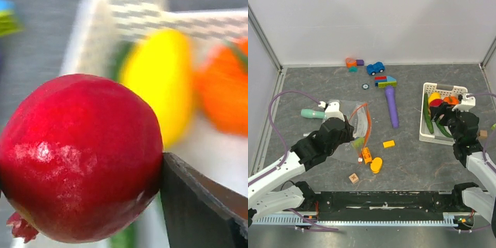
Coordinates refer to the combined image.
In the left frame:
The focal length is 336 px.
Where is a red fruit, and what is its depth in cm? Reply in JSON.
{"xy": [80, 155], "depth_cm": 11.7}
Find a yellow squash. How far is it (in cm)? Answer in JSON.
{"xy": [160, 81], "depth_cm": 27.5}
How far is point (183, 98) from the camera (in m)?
0.270
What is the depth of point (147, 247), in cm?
27.1
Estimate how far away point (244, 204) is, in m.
0.088
